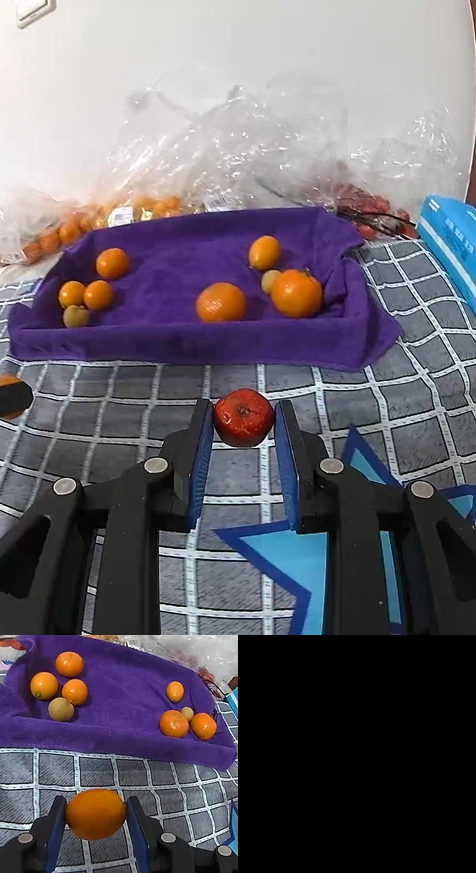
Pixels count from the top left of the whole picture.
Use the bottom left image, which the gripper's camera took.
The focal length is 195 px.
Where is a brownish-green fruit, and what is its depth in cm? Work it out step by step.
Pixel: (60, 709)
Edges: (48, 709), (74, 709)
Span in the image = 74 − 48 = 26 px
Actual span ≈ 2.9 cm
Depth = focal length × actual span / span in the image = 195 × 2.9 / 26 = 21.8 cm
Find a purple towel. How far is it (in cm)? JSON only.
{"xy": [124, 735], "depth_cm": 19.8}
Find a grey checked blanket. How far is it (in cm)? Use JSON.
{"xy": [23, 766], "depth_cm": 17.9}
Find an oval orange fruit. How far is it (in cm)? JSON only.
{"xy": [96, 813], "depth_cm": 9.9}
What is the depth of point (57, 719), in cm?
20.7
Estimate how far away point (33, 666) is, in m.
0.229
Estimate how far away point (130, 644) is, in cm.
33.4
